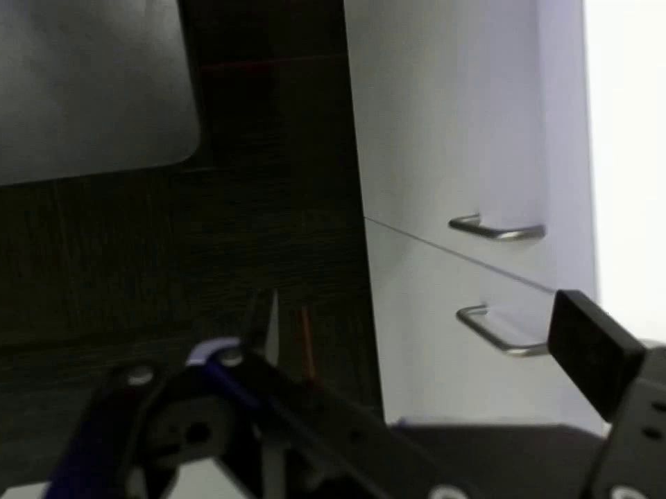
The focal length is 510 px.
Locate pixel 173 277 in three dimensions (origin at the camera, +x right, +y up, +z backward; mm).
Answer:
(-359, -64, -1136)

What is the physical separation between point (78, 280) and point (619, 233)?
1095 mm

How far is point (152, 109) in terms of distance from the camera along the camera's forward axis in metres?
0.329

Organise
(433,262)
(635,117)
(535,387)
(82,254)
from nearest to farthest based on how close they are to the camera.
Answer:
(635,117)
(535,387)
(433,262)
(82,254)

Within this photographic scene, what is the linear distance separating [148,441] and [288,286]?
108.4 centimetres

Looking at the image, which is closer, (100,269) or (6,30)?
(6,30)

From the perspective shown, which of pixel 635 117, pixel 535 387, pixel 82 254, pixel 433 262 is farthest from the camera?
pixel 82 254

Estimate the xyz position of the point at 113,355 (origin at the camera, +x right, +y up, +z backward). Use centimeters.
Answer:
(-50.1, -24.3, -114.4)

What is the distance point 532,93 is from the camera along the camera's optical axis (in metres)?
0.333

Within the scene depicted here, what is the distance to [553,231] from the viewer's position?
324 millimetres

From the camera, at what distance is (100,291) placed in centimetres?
111.7

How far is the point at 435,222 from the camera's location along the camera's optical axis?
22.29 inches

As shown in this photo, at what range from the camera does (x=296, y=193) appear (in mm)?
1139

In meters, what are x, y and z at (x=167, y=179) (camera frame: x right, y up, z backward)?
(-0.361, 0.152, -1.100)

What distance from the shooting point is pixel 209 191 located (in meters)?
1.115

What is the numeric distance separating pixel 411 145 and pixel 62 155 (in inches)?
16.67

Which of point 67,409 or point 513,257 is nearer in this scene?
point 513,257

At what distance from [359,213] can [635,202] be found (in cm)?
88.7

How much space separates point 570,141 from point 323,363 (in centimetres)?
99.6

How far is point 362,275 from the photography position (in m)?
1.189

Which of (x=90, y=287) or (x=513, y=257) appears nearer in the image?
(x=513, y=257)

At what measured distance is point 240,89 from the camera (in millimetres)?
1088

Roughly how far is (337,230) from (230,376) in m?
1.058
